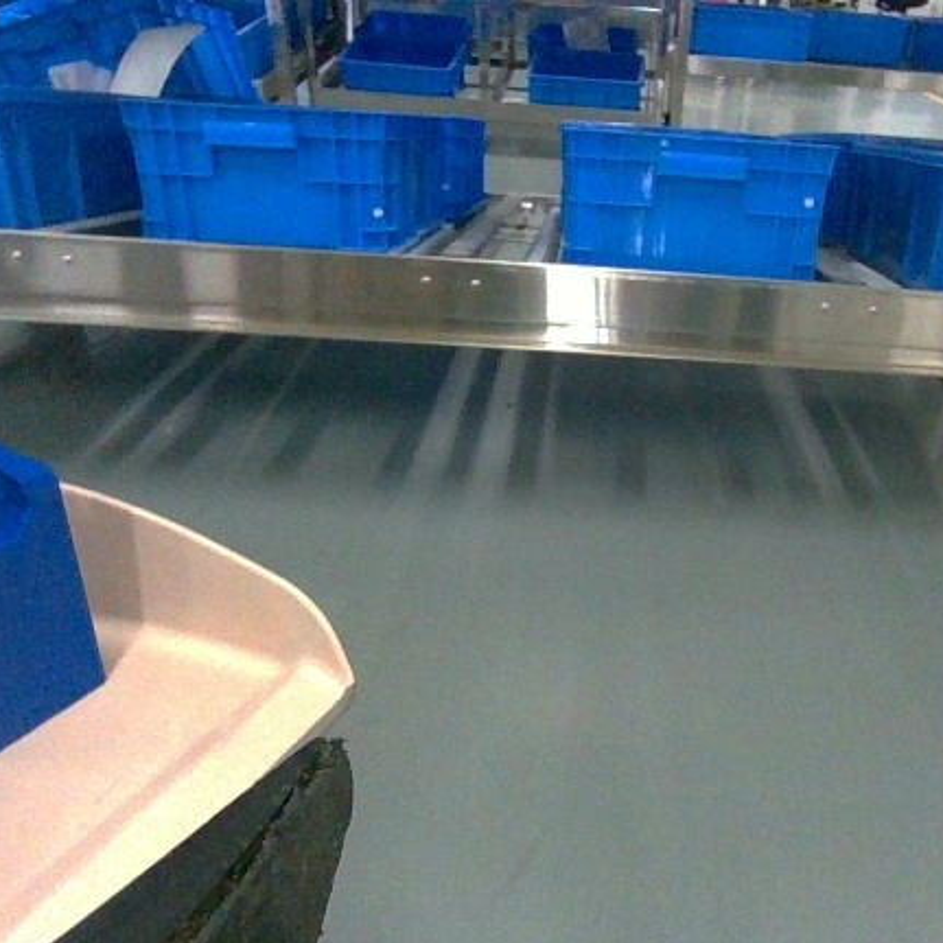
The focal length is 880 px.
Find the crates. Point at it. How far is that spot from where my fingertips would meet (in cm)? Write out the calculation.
Where the fingertips would meet: pixel (673, 742), depth ≈ 10.1 cm
Crates: pixel (701, 198), depth ≈ 106.3 cm
Ahead = object depth − fingertip depth = 106.3 − 10.1 = 96.2 cm
Right of the fingertips ≈ 12.0 cm
Down from the fingertips ≈ -44.8 cm
Total distance = √(ahead² + right² + down²) = √(96.2² + 12.0² + (-44.8)²) = 106.8 cm
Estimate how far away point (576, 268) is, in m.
1.046
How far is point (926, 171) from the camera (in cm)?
110.9
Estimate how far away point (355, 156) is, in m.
1.043
